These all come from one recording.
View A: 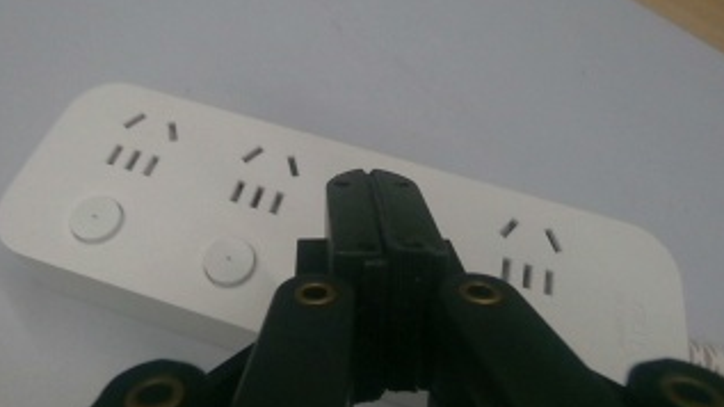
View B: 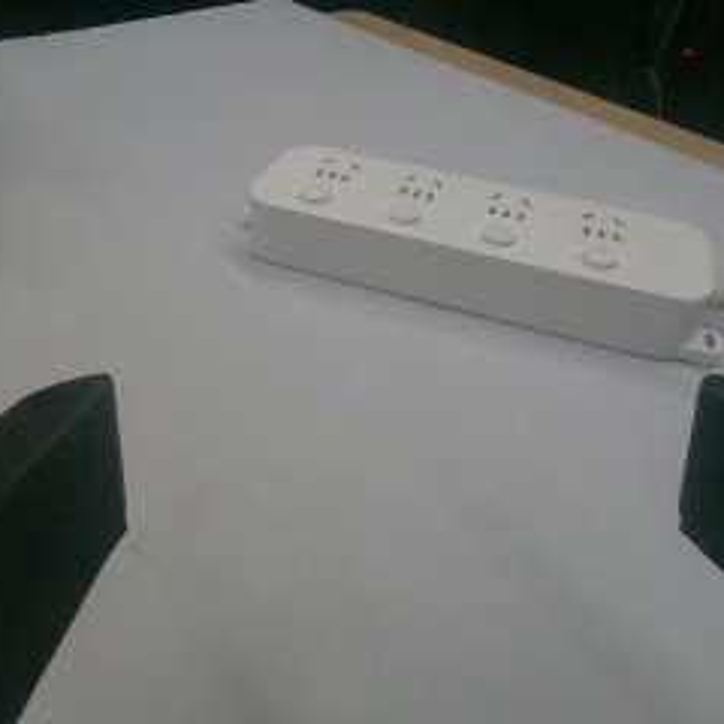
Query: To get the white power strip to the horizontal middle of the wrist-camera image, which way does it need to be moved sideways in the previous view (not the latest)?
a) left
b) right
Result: b)
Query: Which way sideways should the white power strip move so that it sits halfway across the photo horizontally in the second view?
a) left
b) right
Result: a)
